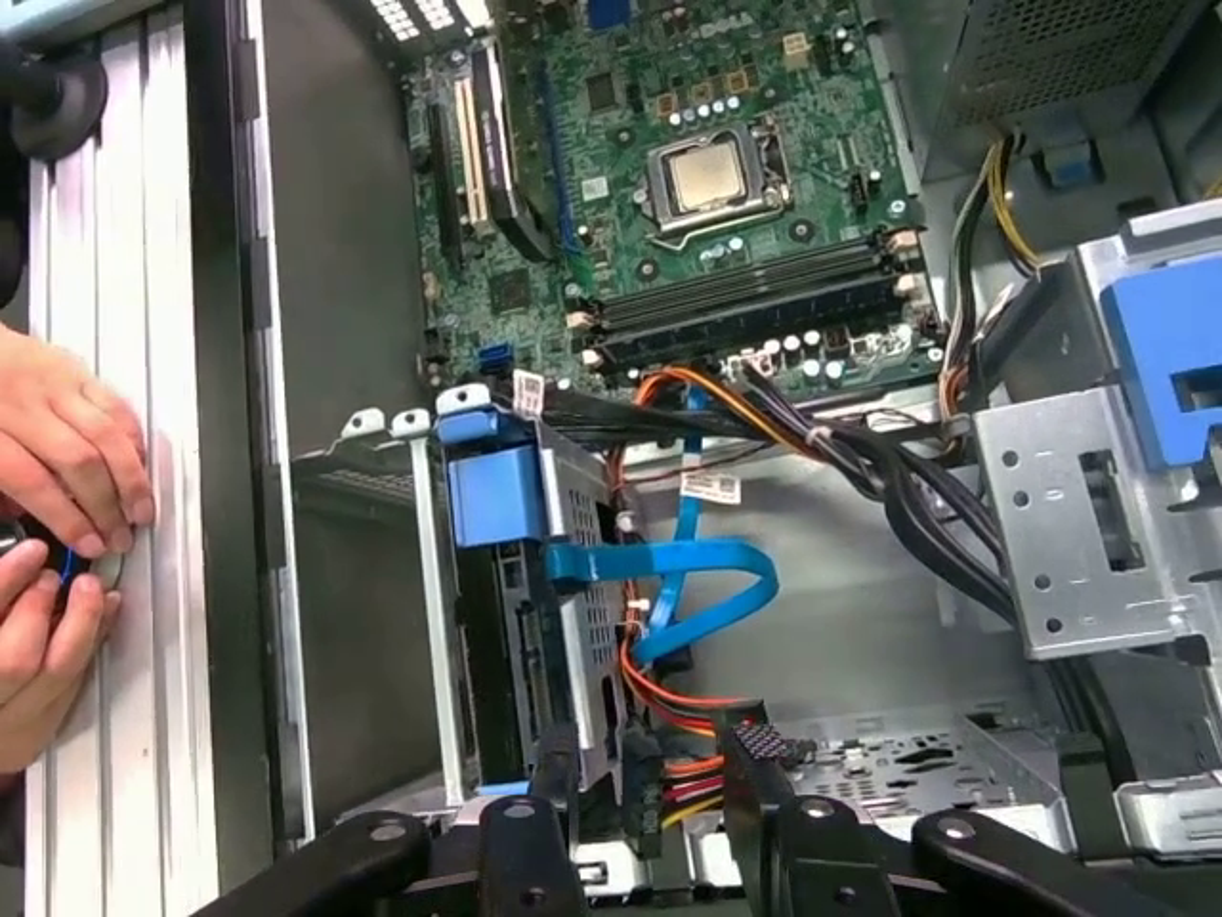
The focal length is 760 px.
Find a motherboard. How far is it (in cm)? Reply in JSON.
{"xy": [659, 182], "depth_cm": 37.5}
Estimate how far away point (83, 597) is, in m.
0.41
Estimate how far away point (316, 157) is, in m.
0.31
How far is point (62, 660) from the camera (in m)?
0.40
